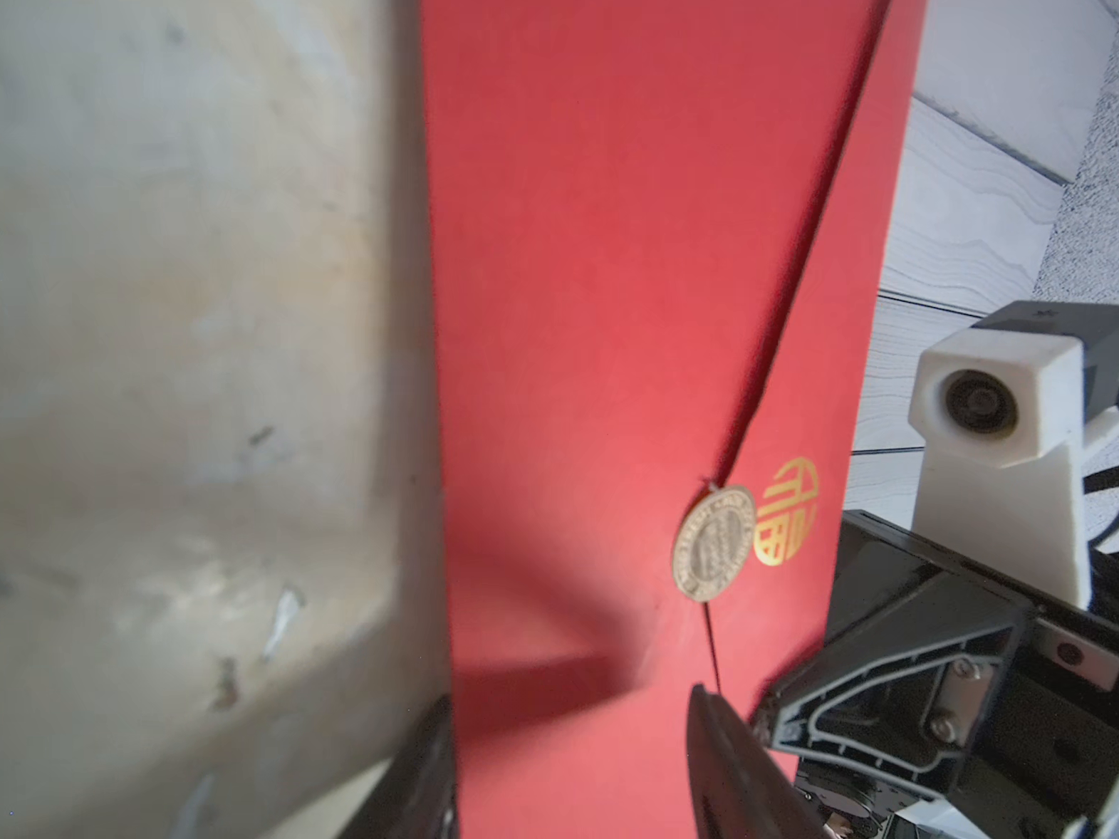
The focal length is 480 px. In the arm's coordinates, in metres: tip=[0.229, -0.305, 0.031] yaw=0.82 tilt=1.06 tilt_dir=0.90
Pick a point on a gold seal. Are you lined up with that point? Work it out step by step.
Gold seal: at (716, 542)
Spot straight below the gripper: (567, 708)
Error right in the image ≈ 0.031 m
Error up in the image ≈ 0.024 m
Image right, in the arm's axes = (cos(yaw), sin(yaw)) = (cos(0.82), sin(0.82)) = (0.682, 0.731)
Image up, in the arm's axes = (-sin(yaw), cos(yaw)) = (-0.731, 0.682)
Move = error right · image right + error up · image up = 0.031 · (0.682, 0.731) + 0.024 · (-0.731, 0.682) = (0.004, 0.039) m
Goal = tip + move = (0.229, -0.305) + (0.004, 0.039) = (0.233, -0.266) m
Length of the move = √(0.004² + 0.039²) = 0.039 m
Lined up (within 0.02 m)? 0.039 ≥ 0.02, so no
